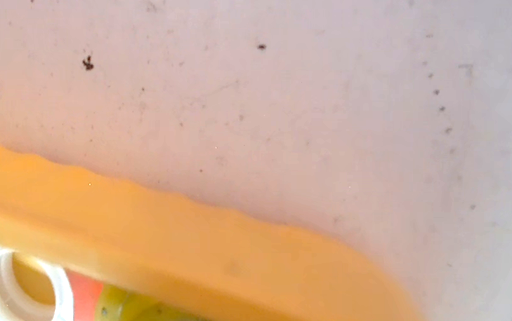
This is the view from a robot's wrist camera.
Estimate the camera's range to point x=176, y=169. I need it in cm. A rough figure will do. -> 13 centimetres
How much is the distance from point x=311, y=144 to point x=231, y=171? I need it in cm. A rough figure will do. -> 2 centimetres
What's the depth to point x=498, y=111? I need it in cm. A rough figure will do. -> 12 centimetres
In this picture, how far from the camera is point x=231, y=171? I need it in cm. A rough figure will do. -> 13 centimetres
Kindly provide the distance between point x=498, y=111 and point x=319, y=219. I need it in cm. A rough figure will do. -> 5 centimetres
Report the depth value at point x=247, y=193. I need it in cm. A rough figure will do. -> 13 centimetres
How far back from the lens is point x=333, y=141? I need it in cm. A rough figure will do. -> 12 centimetres
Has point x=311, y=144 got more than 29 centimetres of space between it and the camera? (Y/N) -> N
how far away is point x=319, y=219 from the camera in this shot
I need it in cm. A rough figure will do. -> 13 centimetres
